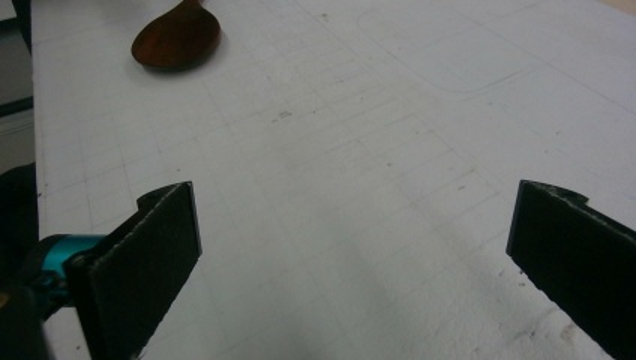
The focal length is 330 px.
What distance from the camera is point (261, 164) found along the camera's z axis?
0.683ft

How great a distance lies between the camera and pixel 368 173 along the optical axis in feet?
0.662

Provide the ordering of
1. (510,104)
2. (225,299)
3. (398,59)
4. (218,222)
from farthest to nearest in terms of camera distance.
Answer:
(398,59) → (510,104) → (218,222) → (225,299)

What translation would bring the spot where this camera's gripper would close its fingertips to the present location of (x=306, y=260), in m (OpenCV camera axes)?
(-0.014, 0.035, 0.057)

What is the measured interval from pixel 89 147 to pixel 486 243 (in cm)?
25.7

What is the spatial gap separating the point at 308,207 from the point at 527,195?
120 millimetres

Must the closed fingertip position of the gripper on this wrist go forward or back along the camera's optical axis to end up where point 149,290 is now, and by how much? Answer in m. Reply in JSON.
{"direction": "back", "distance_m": 0.044}

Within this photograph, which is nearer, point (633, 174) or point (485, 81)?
point (633, 174)

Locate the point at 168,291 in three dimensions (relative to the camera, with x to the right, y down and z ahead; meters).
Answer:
(-0.035, 0.026, 0.076)

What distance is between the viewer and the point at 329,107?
23.9cm

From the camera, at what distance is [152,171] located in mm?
207

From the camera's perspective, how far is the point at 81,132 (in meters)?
0.231

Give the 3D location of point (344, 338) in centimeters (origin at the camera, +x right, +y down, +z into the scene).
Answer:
(1.2, 7.2, 14.7)

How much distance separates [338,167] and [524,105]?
0.148m

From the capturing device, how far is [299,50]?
0.933 ft

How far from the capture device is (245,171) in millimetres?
205

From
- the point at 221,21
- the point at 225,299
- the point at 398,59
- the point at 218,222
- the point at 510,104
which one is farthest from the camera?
the point at 221,21

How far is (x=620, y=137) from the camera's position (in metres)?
0.216

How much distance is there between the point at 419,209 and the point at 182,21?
264 mm

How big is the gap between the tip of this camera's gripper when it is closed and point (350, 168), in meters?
0.093

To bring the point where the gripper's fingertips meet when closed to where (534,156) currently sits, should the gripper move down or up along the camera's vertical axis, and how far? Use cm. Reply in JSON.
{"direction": "up", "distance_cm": 2.1}

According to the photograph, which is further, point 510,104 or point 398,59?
point 398,59

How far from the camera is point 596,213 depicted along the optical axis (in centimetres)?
6.9

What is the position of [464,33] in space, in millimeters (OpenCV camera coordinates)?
(133, -132, 294)

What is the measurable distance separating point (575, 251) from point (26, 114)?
158.7 centimetres

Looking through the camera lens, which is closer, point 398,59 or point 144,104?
point 144,104

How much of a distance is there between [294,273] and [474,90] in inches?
7.59
